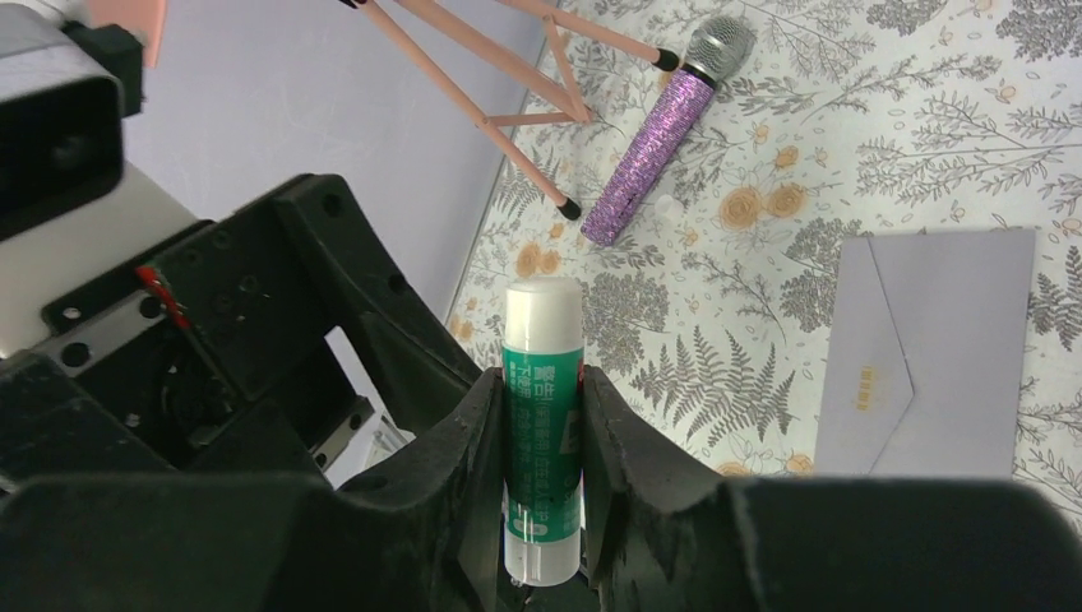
For a two-finger grasp, how wide is the small white cap at 542,328?
Answer: Probably around 1.7 cm.
What's the distance to the purple glitter microphone from the camera position?
Answer: It's roughly 48.6 cm from the lens.
